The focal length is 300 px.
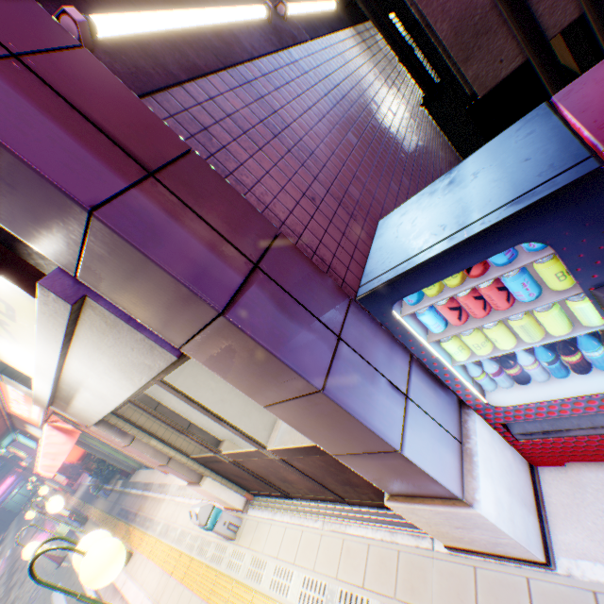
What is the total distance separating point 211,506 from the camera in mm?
4426

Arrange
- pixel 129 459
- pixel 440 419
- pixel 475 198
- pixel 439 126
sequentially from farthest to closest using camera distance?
pixel 129 459 → pixel 439 126 → pixel 440 419 → pixel 475 198

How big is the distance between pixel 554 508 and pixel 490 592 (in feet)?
2.39

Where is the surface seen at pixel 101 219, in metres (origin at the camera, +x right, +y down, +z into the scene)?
(-0.73, -0.30, 1.09)

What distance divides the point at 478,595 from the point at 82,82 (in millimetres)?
3766

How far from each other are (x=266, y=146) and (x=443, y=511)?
2.67 meters

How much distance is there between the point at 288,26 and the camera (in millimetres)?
3229

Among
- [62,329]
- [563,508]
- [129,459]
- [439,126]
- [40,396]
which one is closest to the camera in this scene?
[62,329]

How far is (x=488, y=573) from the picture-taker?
2.15 meters

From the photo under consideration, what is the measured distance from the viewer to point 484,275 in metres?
1.55

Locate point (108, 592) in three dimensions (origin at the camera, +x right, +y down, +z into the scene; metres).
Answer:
(-4.45, 6.65, 6.92)

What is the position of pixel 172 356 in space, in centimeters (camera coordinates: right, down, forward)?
(-70, 29, 162)

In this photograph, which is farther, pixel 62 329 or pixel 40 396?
pixel 40 396

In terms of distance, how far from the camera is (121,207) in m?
1.15

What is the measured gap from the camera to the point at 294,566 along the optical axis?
339cm

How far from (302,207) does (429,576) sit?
303cm

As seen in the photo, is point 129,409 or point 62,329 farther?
point 129,409

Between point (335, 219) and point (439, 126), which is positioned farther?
point (439, 126)

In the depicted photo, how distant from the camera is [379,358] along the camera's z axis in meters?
1.79

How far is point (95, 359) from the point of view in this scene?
80.9 inches

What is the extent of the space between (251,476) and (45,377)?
8.53 feet

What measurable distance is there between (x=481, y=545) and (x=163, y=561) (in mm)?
6010

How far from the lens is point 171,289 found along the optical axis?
1.25 meters
